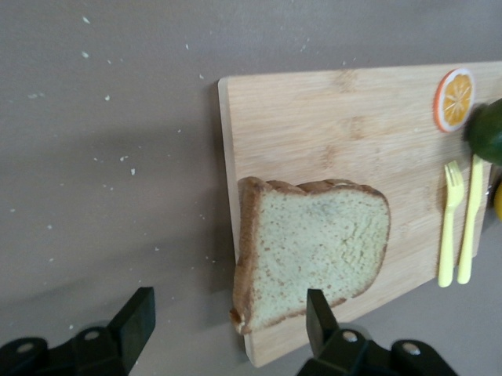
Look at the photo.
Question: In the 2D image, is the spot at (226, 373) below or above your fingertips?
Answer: In the 2D image, the spot at (226, 373) is below the fingertips.

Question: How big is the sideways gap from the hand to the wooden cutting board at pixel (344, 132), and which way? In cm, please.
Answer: I'd say 8.4 cm right.

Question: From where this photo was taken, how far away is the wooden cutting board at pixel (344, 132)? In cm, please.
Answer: About 24.0 cm from the camera.

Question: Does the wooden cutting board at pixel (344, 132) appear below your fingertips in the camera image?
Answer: No.

